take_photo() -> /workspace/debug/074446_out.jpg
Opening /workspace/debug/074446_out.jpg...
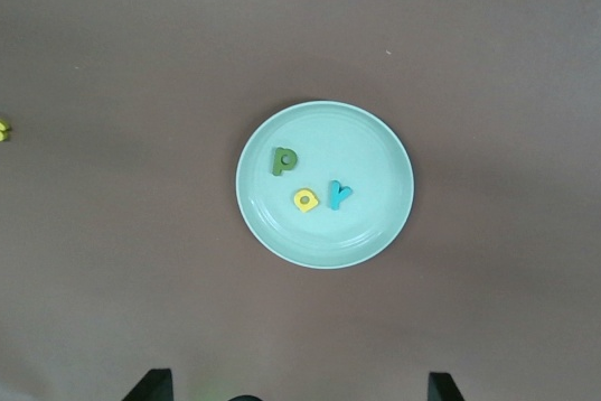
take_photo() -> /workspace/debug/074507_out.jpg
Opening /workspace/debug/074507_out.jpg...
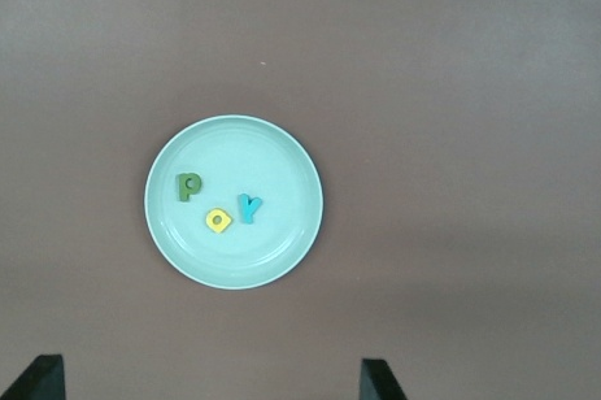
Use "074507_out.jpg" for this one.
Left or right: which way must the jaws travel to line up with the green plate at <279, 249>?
right

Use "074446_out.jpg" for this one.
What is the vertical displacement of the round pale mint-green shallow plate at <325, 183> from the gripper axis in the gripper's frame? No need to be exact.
7 centimeters up

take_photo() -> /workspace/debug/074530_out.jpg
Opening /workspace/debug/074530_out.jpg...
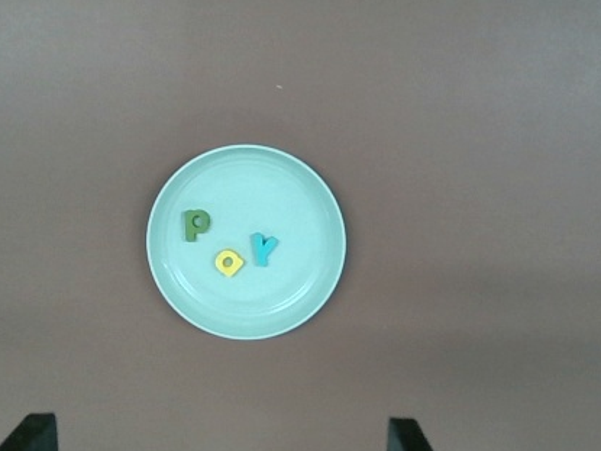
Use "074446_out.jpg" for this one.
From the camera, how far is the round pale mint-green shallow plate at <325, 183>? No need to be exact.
~50 centimeters

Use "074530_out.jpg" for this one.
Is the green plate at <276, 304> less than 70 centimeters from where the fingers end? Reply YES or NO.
YES

